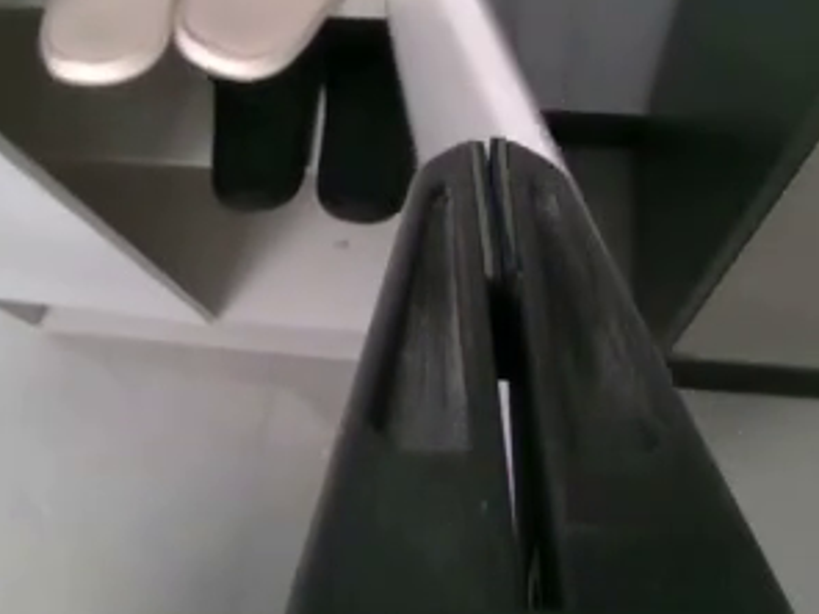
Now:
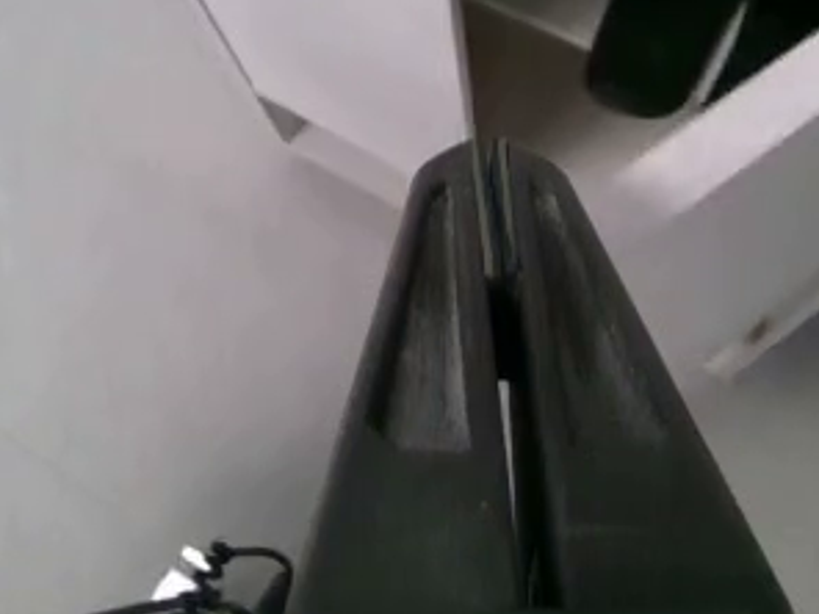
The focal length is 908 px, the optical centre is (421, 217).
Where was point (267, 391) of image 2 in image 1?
[105, 556]
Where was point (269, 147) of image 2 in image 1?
[27, 335]
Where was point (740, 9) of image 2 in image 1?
[317, 90]
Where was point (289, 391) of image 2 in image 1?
[125, 547]
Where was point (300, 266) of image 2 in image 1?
[93, 431]
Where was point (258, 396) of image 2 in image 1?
[99, 565]
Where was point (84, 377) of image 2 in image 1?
out of view
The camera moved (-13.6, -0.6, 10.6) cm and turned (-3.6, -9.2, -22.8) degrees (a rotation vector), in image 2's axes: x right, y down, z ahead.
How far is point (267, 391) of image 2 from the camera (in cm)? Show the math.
Same point in image 1: (105, 556)
Lens distortion: small
With the camera's turn undone = (105, 556) rotated by (3.6, 9.2, 22.8) degrees = (174, 368)
Parallax in x = 174 - 267 = -93 px
Pixels from centre = 174 - 421 = -247 px
Depth = (focal length * move right - pixels from centre * move ahead) / parallax = (908 * (-13.6) - (-247) * 10.6) / (-93) = (-12348.8 - (-2618.2)) / (-93) = -9730.6 / (-93) = 104.6 cm
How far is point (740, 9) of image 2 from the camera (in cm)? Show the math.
Same point in image 1: (317, 90)
Lens distortion: small
With the camera's turn undone = (317, 90) rotated by (3.6, 9.2, 22.8) degrees = (528, 31)
Parallax in x = 528 - 740 = -212 px
Pixels from centre = 528 - 421 = 107 px
Depth = (focal length * move right - pixels from centre * move ahead) / parallax = (908 * (-13.6) - 107 * 10.6) / (-212) = (-12348.8 - 1134.2) / (-212) = -13483 / (-212) = 63.6 cm
